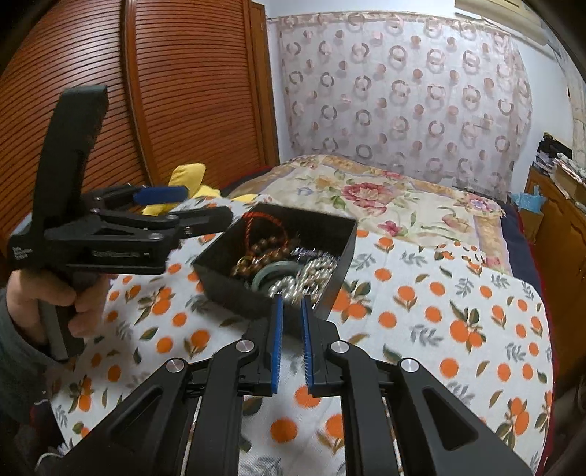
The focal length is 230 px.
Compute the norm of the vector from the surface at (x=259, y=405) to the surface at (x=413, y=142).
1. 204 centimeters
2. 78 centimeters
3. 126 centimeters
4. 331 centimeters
1
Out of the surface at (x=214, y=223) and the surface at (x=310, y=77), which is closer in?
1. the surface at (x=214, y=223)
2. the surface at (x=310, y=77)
1
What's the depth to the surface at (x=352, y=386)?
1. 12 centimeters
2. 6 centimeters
2
